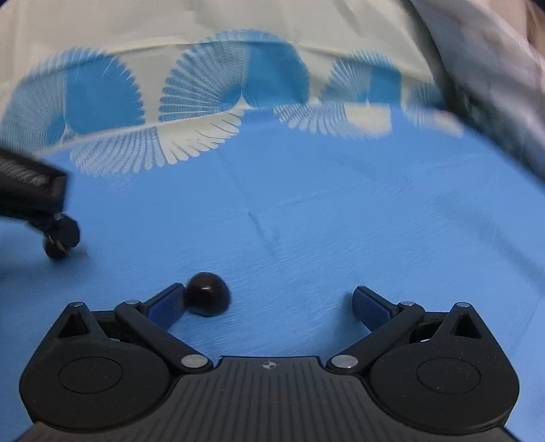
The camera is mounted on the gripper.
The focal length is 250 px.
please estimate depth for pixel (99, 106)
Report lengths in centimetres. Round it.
29
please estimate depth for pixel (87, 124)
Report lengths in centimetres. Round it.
29
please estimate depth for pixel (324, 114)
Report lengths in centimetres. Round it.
41
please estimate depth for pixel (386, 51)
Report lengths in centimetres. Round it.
44
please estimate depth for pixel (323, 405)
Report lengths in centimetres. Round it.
4
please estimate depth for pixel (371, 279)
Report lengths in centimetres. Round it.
16
